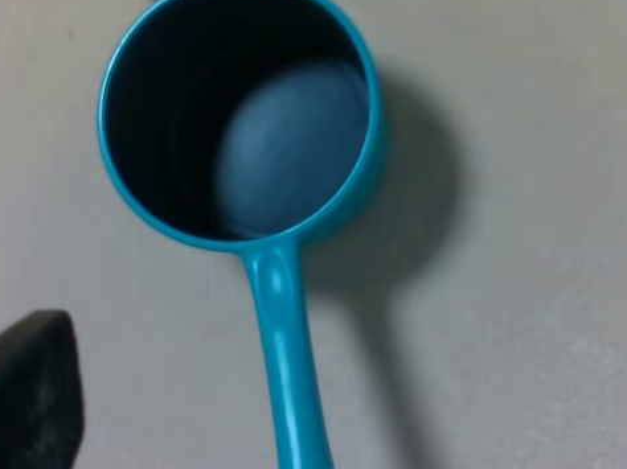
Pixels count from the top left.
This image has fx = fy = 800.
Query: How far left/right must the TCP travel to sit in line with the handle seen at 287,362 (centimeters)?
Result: left: 2.6 cm
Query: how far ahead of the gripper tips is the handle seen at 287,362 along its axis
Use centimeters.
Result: about 12.4 cm
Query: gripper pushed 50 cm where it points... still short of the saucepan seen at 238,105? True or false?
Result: false
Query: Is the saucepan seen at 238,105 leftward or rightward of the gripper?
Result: left
